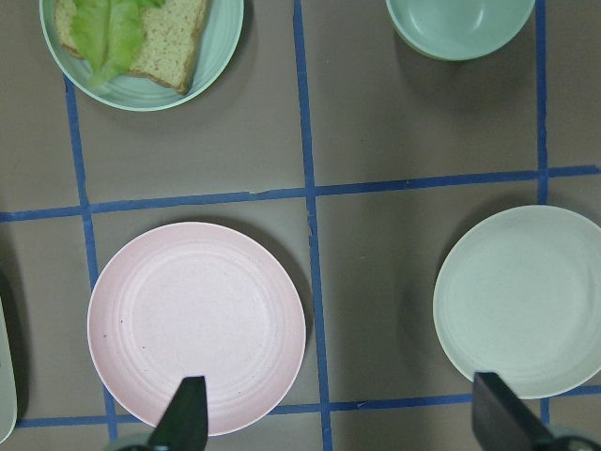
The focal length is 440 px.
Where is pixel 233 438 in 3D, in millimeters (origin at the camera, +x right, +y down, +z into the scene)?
(-79, 239, 493)

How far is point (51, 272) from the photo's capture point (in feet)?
1.563

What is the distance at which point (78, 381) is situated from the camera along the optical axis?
1.605 feet

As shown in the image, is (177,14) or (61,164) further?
(61,164)

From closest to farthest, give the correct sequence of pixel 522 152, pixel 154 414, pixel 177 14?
pixel 177 14, pixel 522 152, pixel 154 414

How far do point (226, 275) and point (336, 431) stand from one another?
21.4 cm

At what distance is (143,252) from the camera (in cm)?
45.6

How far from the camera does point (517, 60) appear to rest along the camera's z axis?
0.441 meters

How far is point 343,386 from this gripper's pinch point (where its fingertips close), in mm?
344

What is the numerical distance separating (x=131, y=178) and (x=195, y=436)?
0.380 meters

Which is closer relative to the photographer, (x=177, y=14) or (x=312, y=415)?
(x=177, y=14)

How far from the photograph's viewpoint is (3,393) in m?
0.458

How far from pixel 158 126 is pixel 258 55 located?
5.02 inches

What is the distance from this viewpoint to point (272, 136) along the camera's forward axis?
1.491 feet

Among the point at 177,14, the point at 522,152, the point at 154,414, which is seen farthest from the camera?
the point at 154,414

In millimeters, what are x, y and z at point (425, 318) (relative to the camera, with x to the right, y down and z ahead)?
(133, 98, 470)

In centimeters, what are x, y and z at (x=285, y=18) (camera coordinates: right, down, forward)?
(-1.7, -21.2, 44.1)

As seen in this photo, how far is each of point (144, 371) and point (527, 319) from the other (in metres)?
0.420

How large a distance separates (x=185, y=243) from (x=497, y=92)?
358mm

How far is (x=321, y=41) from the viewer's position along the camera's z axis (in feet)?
1.453

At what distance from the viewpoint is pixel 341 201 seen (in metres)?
0.460

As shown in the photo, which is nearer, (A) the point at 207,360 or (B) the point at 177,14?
(B) the point at 177,14

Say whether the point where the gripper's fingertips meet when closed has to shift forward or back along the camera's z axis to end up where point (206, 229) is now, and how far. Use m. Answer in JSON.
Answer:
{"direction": "forward", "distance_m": 0.291}

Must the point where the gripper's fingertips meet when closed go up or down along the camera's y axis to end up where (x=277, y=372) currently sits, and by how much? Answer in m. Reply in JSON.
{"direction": "down", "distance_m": 0.100}

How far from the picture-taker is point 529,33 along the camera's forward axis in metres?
0.438

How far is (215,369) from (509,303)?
32.5 centimetres

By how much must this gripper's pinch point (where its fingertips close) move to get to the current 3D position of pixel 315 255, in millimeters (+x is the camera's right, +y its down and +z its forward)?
(0, -28, 307)
